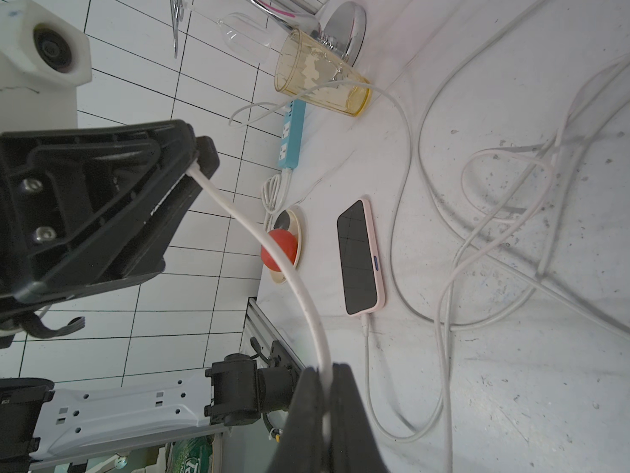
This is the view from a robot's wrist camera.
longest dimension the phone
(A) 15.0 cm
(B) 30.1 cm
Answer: A
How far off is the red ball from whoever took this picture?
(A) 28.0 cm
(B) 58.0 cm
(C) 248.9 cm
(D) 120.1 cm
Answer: B
